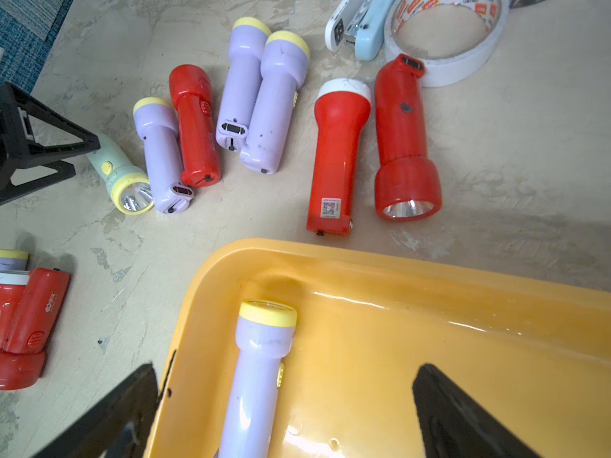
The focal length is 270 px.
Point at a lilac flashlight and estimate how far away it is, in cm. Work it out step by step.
Location: (284, 62)
Opposite edges: (257, 98), (293, 106)
Apparent span = sqrt((293 - 257)^2 + (106 - 98)^2) = 37 px
Real span: about 3.5 cm
Distance = focal length * real span / apparent span = 270 * 3.5 / 37 = 25.5 cm
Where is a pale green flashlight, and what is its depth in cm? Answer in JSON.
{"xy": [126, 181], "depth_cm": 28.2}
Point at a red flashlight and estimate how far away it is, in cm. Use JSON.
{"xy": [408, 189], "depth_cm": 18.7}
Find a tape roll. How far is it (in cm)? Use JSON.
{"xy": [445, 70], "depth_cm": 21.9}
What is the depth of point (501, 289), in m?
0.130
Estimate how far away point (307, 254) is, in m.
0.165
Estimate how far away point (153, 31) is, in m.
0.397
